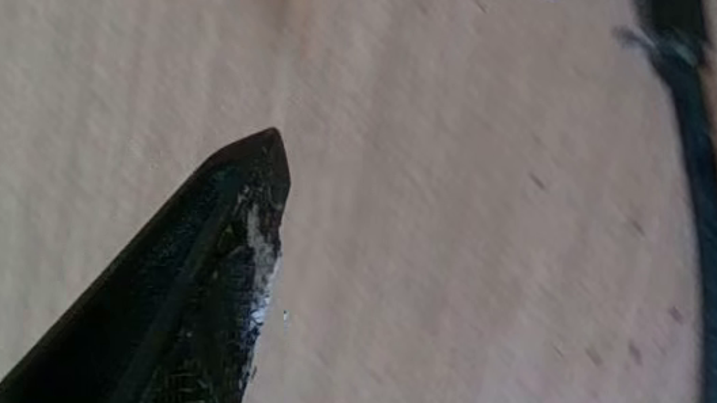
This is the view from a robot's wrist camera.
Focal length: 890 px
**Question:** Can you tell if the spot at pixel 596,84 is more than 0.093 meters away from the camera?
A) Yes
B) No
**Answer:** A

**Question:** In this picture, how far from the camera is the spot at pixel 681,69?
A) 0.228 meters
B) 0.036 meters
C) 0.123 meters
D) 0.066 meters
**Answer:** C

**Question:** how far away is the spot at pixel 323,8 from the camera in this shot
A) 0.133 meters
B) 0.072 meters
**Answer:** A

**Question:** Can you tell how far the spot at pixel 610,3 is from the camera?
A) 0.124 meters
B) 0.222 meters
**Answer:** A

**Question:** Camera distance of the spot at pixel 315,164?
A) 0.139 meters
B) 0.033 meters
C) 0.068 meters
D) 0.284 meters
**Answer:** A

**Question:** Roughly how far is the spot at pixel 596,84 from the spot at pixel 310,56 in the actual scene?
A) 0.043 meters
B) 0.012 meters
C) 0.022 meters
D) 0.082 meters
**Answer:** A

